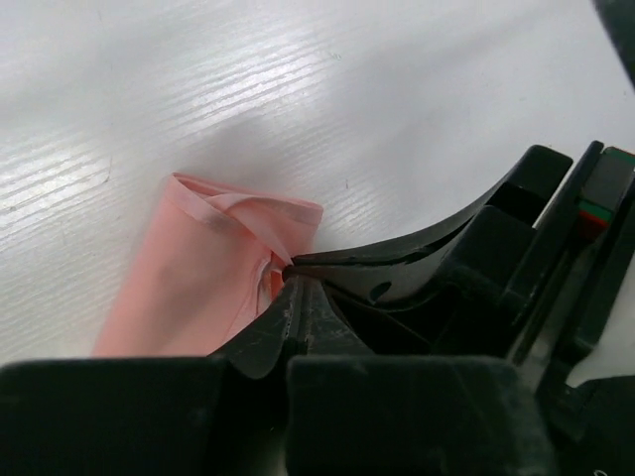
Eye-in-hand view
sensor-to-spot at pixel (473, 157) distance: 24.7 cm
range to the spot at pixel (371, 237): 22.7 cm
the spot at pixel (15, 273) depth estimate: 15.9 cm
the spot at pixel (565, 56) depth estimate: 26.5 cm
